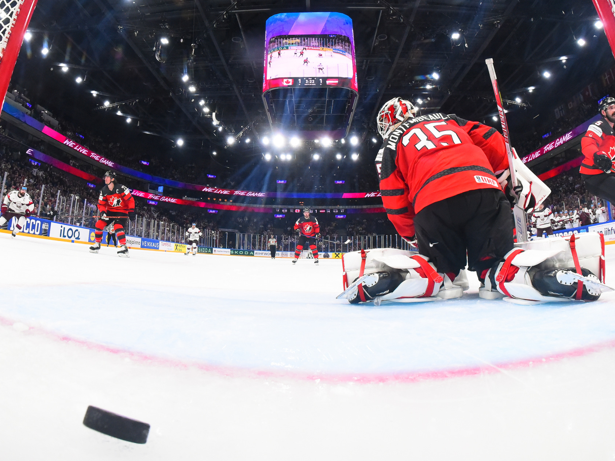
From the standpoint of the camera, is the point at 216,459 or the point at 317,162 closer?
the point at 216,459

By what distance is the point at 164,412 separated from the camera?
1.98 ft

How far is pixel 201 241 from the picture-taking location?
73.0ft

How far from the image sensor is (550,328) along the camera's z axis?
3.61 ft

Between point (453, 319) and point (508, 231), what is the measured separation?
0.80m

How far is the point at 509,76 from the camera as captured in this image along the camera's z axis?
14.1m

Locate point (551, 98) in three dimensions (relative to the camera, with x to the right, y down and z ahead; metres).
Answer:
(12.80, -6.94, 16.78)

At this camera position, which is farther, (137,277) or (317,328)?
(137,277)

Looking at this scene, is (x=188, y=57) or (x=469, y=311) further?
(x=188, y=57)

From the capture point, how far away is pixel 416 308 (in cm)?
177

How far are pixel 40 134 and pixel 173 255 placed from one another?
435 inches

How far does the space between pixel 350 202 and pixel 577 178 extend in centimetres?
1604

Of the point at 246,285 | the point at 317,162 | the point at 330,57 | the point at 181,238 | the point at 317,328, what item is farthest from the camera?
the point at 317,162

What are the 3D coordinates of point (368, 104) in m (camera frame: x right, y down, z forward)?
(3.08, -6.27, 16.50)

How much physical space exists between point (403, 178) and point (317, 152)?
1991 centimetres

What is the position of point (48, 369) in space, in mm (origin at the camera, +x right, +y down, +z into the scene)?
(-546, 295, 749)

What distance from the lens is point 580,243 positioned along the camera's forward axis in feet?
5.21

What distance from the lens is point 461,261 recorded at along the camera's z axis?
6.90 feet

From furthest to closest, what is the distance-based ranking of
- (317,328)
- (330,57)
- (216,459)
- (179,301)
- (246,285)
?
(330,57) > (246,285) > (179,301) > (317,328) > (216,459)

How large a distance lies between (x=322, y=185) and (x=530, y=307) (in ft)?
91.7

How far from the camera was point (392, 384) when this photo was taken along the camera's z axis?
2.30ft

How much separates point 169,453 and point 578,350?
97 centimetres

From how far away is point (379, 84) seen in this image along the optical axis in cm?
1459
